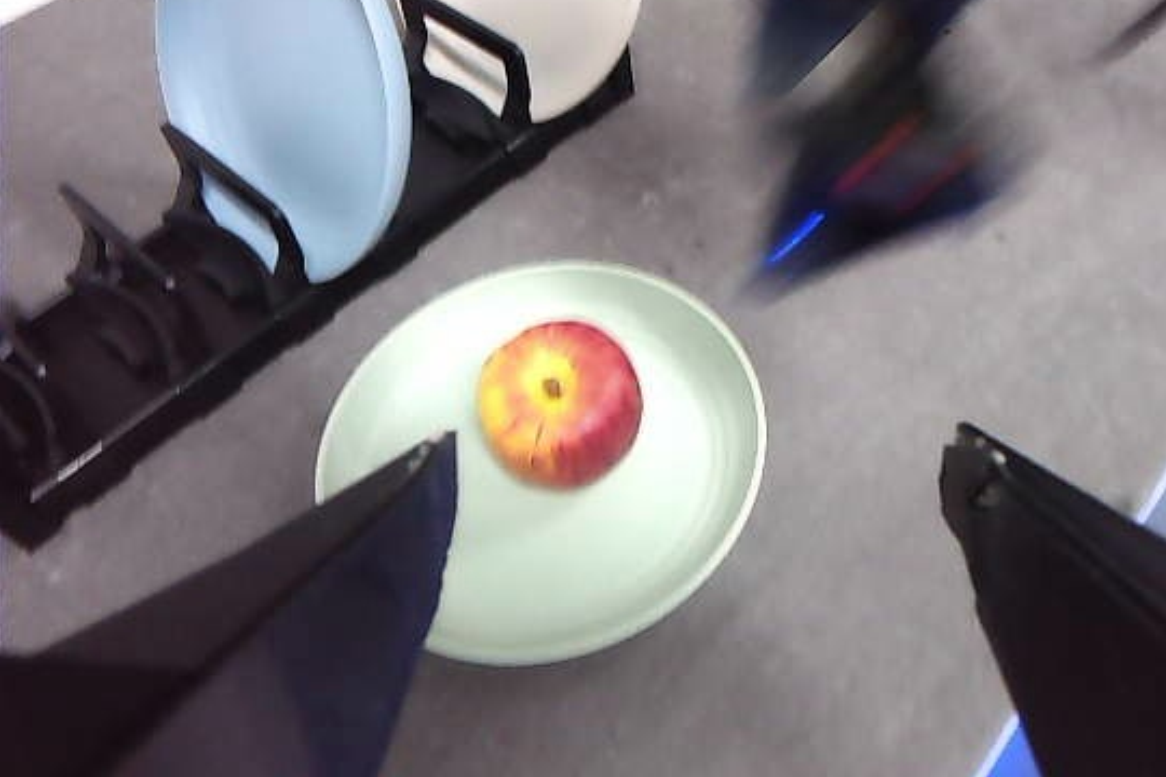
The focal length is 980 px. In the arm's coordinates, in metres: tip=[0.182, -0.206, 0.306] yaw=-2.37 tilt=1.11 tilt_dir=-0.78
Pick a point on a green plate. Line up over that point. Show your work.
Green plate: pixel (556, 575)
Where the gripper would land: below the picture
Offset right in the picture ≈ -0.079 m
Offset up in the picture ≈ 0.127 m
Picture right, in the arm's axes = (cos(yaw), sin(yaw)) = (cos(-2.37), sin(-2.37)) = (-0.717, -0.697)
Picture up, in the arm's axes = (-sin(yaw), cos(yaw)) = (0.697, -0.717)
Move = offset right × picture right + offset up × picture up = -0.079 × (-0.717, -0.697) + 0.127 × (0.697, -0.717) = (0.145, -0.036) m
New position = tip + move = (0.182, -0.206) + (0.145, -0.036) = (0.327, -0.242) m
Length of the move = √(0.145² + (-0.036)²) = 0.149 m
Lined up to begin with (within 0.02 m)? 0.149 ≥ 0.02, so no
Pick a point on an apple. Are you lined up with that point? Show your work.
Apple: pixel (556, 389)
Where the gripper would land: below the picture
Offset right in the picture ≈ -0.075 m
Offset up in the picture ≈ 0.184 m
Picture right, in the arm's axes = (cos(yaw), sin(yaw)) = (cos(-2.37), sin(-2.37)) = (-0.717, -0.697)
Picture up, in the arm's axes = (-sin(yaw), cos(yaw)) = (0.697, -0.717)
Move = offset right × picture right + offset up × picture up = -0.075 × (-0.717, -0.697) + 0.184 × (0.697, -0.717) = (0.182, -0.080) m
New position = tip + move = (0.182, -0.206) + (0.182, -0.080) = (0.364, -0.286) m
Length of the move = √(0.182² + (-0.080)²) = 0.199 m
Lined up (within 0.02 m)? 0.199 ≥ 0.02, so no
